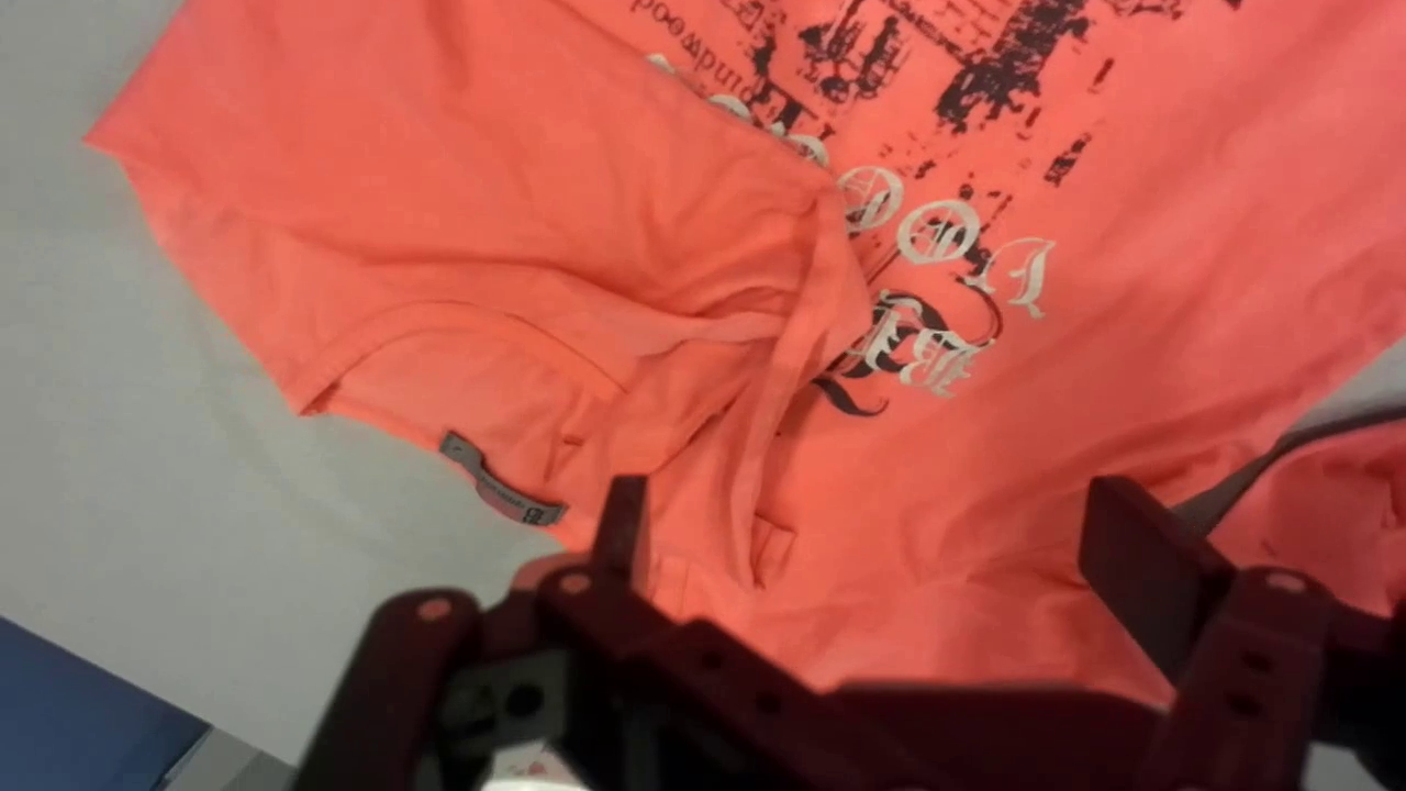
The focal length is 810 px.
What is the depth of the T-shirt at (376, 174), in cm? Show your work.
Actual size ≈ 26.6 cm
Opposite edges: (160, 39), (777, 425)
Size in the image = √((777 - 160)² + (425 - 39)²) = 728 px
Depth = focal length × actual size / size in the image = 810 × 26.6 / 728 = 29.6 cm
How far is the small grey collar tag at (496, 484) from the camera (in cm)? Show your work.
Actual size ≈ 6.0 cm
Opposite edges: (440, 447), (554, 523)
Size in the image = √((554 - 440)² + (523 - 447)²) = 137 px
Depth = focal length × actual size / size in the image = 810 × 6.0 / 137 = 35.5 cm
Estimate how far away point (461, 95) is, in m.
0.275
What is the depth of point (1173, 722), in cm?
8.0
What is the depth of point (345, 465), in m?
0.392
